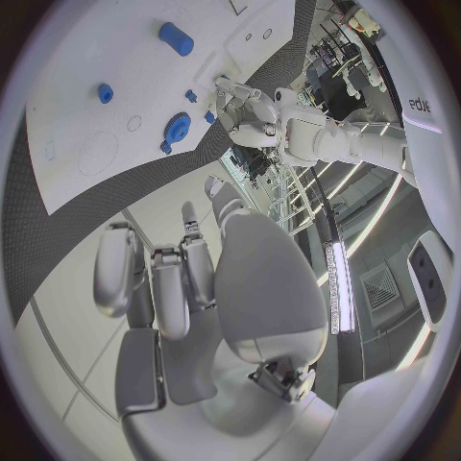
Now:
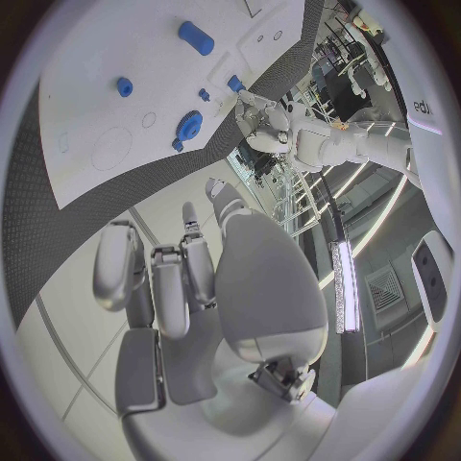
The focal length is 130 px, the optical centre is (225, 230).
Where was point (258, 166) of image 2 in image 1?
[253, 167]
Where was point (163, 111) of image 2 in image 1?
[149, 114]
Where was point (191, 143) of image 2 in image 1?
[180, 145]
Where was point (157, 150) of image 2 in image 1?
[145, 153]
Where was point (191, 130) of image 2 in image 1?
[179, 132]
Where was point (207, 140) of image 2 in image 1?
[198, 142]
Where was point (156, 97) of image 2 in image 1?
[140, 100]
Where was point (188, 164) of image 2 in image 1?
[179, 166]
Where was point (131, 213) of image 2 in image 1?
[124, 216]
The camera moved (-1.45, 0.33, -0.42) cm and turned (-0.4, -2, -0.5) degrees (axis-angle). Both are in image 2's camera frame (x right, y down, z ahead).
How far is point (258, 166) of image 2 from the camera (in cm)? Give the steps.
Same point in image 1: (253, 167)
Lens distortion: too large to triangulate
Estimated depth ≈ 208.7 cm
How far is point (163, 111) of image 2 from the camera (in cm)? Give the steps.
Same point in image 1: (149, 114)
Lens distortion: too large to triangulate
Estimated depth ≈ 15.6 cm
